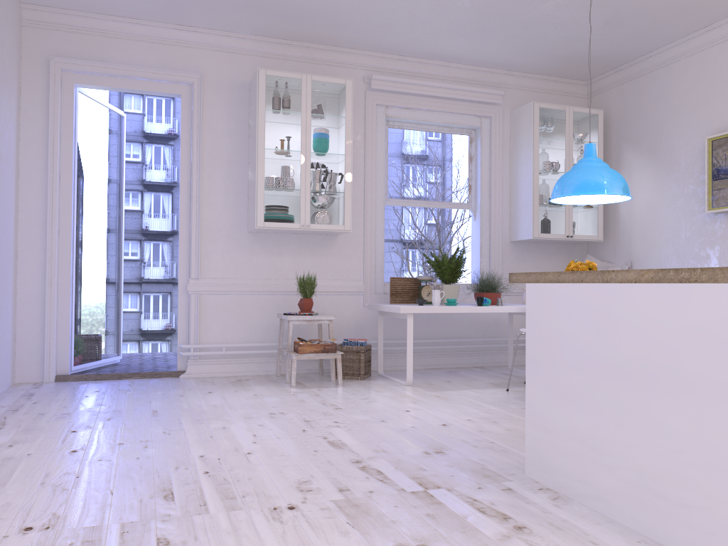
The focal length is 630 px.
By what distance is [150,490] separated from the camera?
2.38 meters

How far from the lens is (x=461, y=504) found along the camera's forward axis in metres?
2.26

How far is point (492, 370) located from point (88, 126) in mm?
4222

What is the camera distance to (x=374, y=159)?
5.87 meters

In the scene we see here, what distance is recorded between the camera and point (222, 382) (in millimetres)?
5021

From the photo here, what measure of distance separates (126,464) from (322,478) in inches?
34.3

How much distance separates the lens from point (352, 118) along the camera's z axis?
5807 mm

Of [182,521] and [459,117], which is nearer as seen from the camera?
[182,521]

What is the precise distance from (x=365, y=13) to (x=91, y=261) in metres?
3.14

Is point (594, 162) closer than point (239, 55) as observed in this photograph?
Yes

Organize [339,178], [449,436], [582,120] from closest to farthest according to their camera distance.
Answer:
1. [449,436]
2. [339,178]
3. [582,120]

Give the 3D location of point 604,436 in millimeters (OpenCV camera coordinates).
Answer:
(829, 564, 2171)

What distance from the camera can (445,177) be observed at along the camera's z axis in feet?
20.6

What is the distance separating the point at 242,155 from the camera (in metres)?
5.47

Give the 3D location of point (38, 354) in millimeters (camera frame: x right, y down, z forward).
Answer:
(-2541, 636, 4925)

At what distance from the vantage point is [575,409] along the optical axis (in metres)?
2.32

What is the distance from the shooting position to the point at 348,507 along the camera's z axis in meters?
2.22

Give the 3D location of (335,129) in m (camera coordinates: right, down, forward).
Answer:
(-0.24, -1.22, 5.34)

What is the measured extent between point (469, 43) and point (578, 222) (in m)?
2.00

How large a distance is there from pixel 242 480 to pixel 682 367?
1660mm

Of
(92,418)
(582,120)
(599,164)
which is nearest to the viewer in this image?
(92,418)

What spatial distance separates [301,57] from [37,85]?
85.5 inches

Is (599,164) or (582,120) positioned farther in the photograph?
(582,120)
